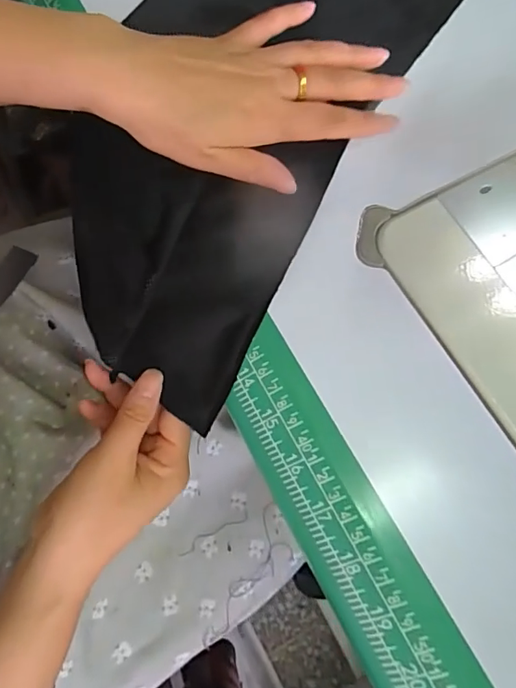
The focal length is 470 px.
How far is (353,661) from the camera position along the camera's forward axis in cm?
98.6

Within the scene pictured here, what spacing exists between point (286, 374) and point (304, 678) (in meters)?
0.89

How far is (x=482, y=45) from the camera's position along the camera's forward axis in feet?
1.14

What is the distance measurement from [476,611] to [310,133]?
0.26 meters

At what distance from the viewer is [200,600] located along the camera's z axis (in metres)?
0.40

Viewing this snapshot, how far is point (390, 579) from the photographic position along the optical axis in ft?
0.87

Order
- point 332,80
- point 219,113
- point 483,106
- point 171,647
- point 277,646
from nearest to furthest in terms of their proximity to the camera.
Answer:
point 219,113 < point 332,80 < point 483,106 < point 171,647 < point 277,646

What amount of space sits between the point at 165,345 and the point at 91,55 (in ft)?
0.55

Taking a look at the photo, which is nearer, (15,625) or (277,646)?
(15,625)

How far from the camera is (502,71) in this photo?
353 mm

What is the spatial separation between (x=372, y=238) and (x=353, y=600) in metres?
0.19

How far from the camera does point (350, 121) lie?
0.27m

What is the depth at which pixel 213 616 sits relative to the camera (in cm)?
40.7

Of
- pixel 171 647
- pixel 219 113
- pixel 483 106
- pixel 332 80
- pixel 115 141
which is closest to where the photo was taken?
pixel 219 113

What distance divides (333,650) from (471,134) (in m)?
0.94

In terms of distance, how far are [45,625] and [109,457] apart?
8.1 cm

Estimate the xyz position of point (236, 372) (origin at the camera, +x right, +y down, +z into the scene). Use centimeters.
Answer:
(-1.7, 1.0, 28.1)

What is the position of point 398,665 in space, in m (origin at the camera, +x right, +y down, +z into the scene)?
(0.059, 0.141, 0.269)

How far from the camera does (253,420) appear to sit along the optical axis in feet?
0.92

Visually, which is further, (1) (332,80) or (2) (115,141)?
(2) (115,141)

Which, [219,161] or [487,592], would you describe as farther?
[487,592]

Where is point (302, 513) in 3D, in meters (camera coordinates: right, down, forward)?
(0.018, 0.081, 0.277)

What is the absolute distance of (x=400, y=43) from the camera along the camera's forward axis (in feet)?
1.06
